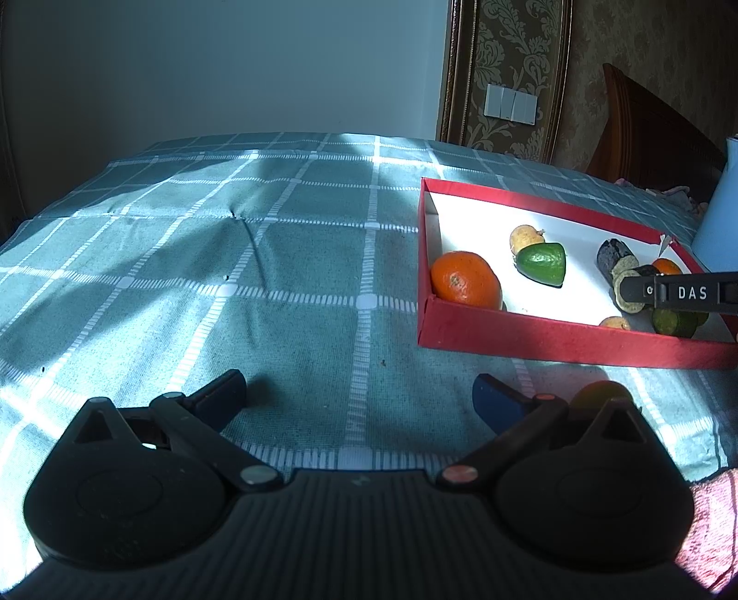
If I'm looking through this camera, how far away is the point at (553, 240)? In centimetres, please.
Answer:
roughly 29.5cm
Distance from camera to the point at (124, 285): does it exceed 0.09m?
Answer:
yep
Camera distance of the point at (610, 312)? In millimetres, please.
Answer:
roughly 214mm
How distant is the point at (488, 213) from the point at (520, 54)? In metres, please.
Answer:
roughly 0.728m
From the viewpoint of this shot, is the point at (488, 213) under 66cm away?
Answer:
yep
